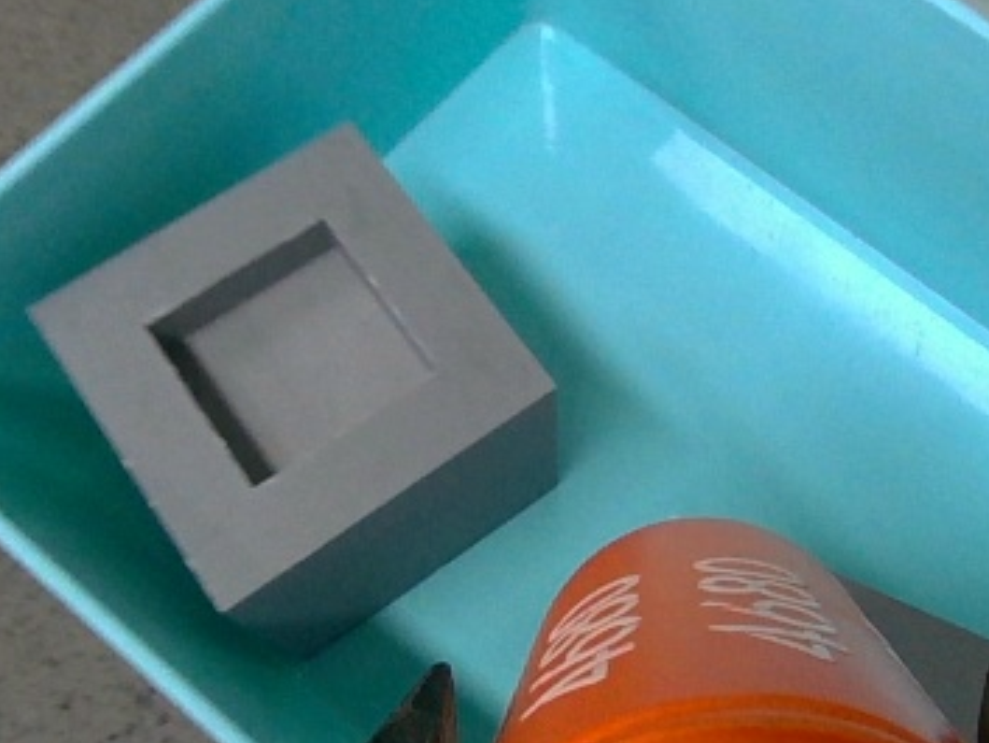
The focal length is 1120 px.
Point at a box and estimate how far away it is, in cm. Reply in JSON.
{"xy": [867, 290], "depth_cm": 35.7}
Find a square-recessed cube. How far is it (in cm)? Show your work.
Pixel: (326, 410)
Edges: (148, 495), (476, 285)
Size in the image = √((476 − 148)² + (495 − 285)²) = 389 px
Real size ≈ 8.8 cm
Depth = focal length × real size ÷ size in the image = 1120 × 8.8 ÷ 389 = 25.3 cm
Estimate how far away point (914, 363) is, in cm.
35.0
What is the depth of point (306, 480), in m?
0.25
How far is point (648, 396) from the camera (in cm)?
34.4
